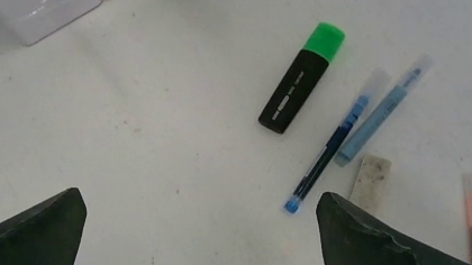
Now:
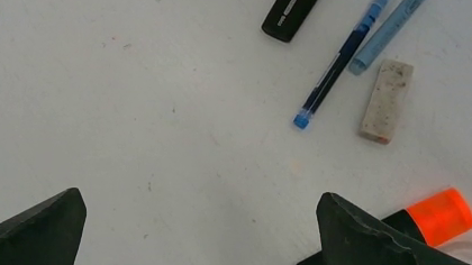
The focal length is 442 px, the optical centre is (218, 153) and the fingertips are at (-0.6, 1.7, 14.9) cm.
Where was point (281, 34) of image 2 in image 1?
[275, 126]
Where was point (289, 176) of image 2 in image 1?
[280, 256]
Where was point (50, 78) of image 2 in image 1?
[65, 154]
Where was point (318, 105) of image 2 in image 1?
[307, 193]
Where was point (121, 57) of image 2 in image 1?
[132, 140]
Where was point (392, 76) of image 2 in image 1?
[372, 170]
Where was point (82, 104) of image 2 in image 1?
[94, 181]
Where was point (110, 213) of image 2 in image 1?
out of view
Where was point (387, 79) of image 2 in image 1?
[367, 172]
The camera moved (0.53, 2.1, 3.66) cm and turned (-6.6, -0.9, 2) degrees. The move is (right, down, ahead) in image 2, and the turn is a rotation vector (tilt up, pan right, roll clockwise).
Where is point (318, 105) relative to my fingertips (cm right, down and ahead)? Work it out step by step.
In image 1: (307, 193)
Lens distortion: small
With the camera's turn undone = (307, 193) rotated by (6.6, 0.9, -2) degrees = (314, 139)
Disparity in y = 139 − 105 = 34 px
Pixels from centre = 139 − 153 = -14 px
Depth = (focal length × move down − pixels from centre × move ahead) / disparity = (442 × 2.1 − (-14) × 3.66) / 34 = (928.2 − (-51.24)) / 34 = 979.44 / 34 = 28.8 cm
Right of the camera = (x − centre x) × depth / focal length = (318 − 218) × 28.8 / 442 = 6.5 cm
Down from the camera = (y − centre y) × depth / focal length = (105 − 153) × 28.8 / 442 = -3.1 cm
Offset = (right, down, depth) − fingertips = (6.5, -3.1, 28.8) − (-0.6, 1.7, 14.9) = (7.1, -4.8, 13.9) cm
If I closed now, would that point be between the fingertips? no
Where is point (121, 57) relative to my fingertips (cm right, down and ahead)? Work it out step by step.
In image 1: (132, 140)
Lens distortion: small
With the camera's turn undone = (132, 140) rotated by (6.6, 0.9, -2) degrees = (137, 92)
Disparity in y = 92 − 57 = 35 px
Pixels from centre = 92 − 153 = -61 px
Depth = (focal length × move down − pixels from centre × move ahead) / disparity = (442 × 2.1 − (-61) × 3.66) / 35 = (928.2 − (-223.26)) / 35 = 1151.46 / 35 = 32.9 cm
Right of the camera = (x − centre x) × depth / focal length = (121 − 218) × 32.9 / 442 = -7.2 cm
Down from the camera = (y − centre y) × depth / focal length = (57 − 153) × 32.9 / 442 = -7.1 cm
Offset = (right, down, depth) − fingertips = (-7.2, -7.1, 32.9) − (-0.6, 1.7, 14.9) = (-6.6, -8.8, 18.0) cm
If I closed now, would that point be between the fingertips? no
